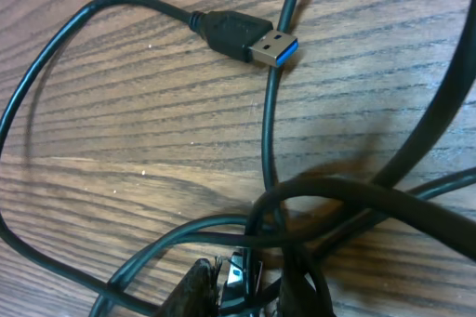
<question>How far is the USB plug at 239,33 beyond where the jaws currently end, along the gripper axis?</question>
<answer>2.0 in</answer>
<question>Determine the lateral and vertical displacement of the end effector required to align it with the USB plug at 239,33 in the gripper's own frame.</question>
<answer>0.2 in to the left and 2.7 in up</answer>
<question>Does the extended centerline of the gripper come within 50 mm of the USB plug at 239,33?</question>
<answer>No</answer>
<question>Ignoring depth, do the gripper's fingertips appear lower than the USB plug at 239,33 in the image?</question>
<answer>Yes</answer>
